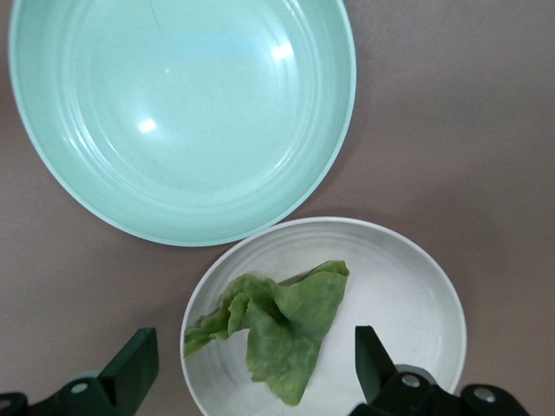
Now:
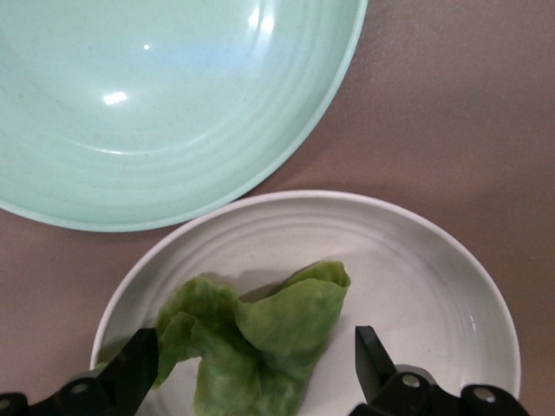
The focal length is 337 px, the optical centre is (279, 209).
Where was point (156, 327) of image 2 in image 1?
[221, 306]
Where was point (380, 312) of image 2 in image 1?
[372, 295]
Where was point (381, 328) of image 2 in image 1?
[373, 307]
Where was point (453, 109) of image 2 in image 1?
[418, 155]
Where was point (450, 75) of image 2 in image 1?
[415, 133]
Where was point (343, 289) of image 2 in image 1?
[345, 277]
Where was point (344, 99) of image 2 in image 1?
[343, 151]
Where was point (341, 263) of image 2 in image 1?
[343, 262]
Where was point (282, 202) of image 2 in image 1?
[303, 224]
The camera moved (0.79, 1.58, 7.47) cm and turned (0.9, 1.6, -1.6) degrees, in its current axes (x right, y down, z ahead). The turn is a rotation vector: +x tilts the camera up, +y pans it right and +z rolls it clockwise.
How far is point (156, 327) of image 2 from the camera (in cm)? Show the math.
In image 1: (221, 306)
Lens distortion: small
Without the rotation = (221, 306) rotated by (-0.9, -1.6, 1.6) degrees = (208, 310)
Disparity in x = 208 − 156 = 52 px
Pixels from centre = 208 − 279 = -71 px
Depth = (focal length × move right − pixels from centre × move ahead) / disparity = (337 × 0.79 − (-71) × 7.47) / 52 = (266.23 − (-530.37)) / 52 = 796.6 / 52 = 15.3 cm
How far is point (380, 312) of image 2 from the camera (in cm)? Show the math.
In image 1: (372, 295)
Lens distortion: small
Without the rotation = (372, 295) rotated by (-0.9, -1.6, 1.6) degrees = (360, 302)
Disparity in x = 360 − 380 = -20 px
Pixels from centre = 360 − 279 = 81 px
Depth = (focal length × move right − pixels from centre × move ahead) / disparity = (337 × 0.79 − 81 × 7.47) / (-20) = (266.23 − 605.07) / (-20) = -338.84 / (-20) = 16.9 cm
